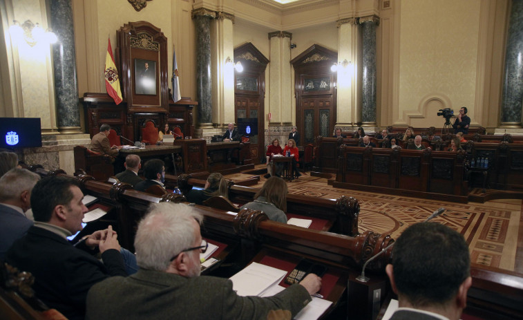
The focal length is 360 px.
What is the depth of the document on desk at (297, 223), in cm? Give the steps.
Edge pixels: (287, 221), (311, 224)
Physical size: about 19.8 cm
Size in pixels = sqrt((311 - 287)^2 + (224 - 221)^2) = 24 px
Distance from the camera = focal length * physical size / size in pixels = 360 * 19.8 / 24 = 297.0 cm
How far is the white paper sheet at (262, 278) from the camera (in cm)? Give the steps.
Edge pixels: (237, 294), (276, 268)
Physical size: about 22.0 cm
Size in pixels = sqrt((276 - 237)^2 + (294 - 268)^2) = 47 px
Distance from the camera = focal length * physical size / size in pixels = 360 * 22.0 / 47 = 168.5 cm
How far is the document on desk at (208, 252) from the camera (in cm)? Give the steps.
Edge pixels: (213, 244), (202, 262)
Physical size: about 12.4 cm
Size in pixels = sqrt((213 - 202)^2 + (262 - 244)^2) = 21 px
Distance from the camera = focal length * physical size / size in pixels = 360 * 12.4 / 21 = 212.6 cm
